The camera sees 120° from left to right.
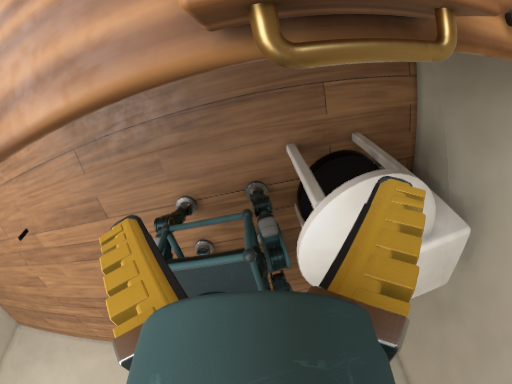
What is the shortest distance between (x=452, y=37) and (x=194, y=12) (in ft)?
0.41

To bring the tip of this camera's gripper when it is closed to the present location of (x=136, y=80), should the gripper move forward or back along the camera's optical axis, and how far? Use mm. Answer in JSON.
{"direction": "forward", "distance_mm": 30}

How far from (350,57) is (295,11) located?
0.04m

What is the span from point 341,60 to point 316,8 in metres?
0.04

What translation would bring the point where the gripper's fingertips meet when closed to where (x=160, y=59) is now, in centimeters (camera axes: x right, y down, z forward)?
(-6.5, -10.4, 2.2)

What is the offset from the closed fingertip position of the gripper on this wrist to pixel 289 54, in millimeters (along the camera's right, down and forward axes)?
(13, -70, -30)

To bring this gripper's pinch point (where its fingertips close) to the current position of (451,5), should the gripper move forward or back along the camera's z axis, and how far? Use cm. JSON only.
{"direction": "back", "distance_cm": 5.3}

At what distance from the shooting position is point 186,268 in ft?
1.90

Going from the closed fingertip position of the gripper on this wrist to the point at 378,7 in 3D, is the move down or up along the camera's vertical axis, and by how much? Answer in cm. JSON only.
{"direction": "up", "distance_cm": 11.5}

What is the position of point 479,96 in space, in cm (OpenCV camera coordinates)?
(71.3, -30.5, 50.8)

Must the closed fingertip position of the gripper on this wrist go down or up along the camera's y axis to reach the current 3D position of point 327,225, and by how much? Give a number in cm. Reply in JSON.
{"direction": "down", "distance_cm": 6.4}

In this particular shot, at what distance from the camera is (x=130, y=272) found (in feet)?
0.25

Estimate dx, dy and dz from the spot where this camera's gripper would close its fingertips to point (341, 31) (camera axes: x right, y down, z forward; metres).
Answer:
(0.058, -0.126, 0.020)

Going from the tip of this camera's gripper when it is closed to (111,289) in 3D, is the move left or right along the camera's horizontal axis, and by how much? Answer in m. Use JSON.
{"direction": "left", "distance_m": 0.051}

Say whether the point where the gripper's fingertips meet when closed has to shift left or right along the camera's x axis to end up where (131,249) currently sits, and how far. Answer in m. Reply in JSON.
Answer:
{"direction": "left", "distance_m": 0.051}

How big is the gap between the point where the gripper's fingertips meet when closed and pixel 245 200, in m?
0.96

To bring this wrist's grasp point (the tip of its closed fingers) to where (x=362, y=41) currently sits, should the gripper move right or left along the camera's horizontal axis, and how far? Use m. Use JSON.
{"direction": "right", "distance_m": 0.046}

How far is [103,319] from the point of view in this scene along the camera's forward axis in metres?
1.59

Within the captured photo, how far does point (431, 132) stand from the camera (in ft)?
2.72

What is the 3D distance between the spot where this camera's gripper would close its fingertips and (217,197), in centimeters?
95.4
